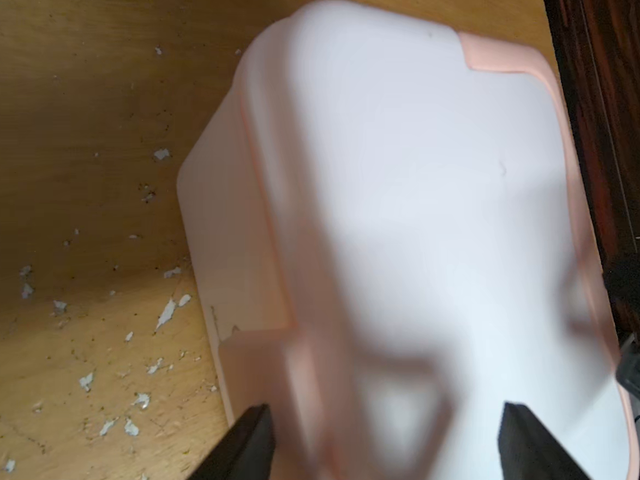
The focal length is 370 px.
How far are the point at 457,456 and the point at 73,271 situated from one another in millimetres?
185

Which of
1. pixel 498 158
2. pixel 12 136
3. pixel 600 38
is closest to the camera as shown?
pixel 498 158

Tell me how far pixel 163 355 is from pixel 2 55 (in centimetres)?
15.2

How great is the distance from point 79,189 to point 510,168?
0.201 metres

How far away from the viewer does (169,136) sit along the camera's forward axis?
222 millimetres

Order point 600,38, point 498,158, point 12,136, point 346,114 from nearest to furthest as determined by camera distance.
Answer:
1. point 346,114
2. point 498,158
3. point 12,136
4. point 600,38

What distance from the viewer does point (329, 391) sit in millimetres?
102

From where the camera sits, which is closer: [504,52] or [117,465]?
[504,52]

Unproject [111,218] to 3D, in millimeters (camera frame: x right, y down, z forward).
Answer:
(-103, -11, 206)

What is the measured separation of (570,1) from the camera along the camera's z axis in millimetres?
499

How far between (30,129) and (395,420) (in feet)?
0.667

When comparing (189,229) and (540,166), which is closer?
(540,166)

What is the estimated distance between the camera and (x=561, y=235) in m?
0.143

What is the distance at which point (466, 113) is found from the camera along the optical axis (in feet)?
0.395

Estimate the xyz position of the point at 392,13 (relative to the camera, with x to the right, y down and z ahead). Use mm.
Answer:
(24, -68, 111)

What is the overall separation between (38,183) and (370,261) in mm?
174

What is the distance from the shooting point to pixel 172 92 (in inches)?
8.87

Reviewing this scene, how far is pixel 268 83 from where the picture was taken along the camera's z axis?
9.9 centimetres

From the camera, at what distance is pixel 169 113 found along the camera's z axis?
0.733 ft

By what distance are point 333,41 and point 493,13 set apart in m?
0.442

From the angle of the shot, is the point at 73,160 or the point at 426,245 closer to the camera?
the point at 426,245

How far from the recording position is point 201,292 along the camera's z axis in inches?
8.22

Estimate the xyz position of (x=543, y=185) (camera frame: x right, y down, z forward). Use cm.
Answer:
(9.4, -2.1, 14.0)
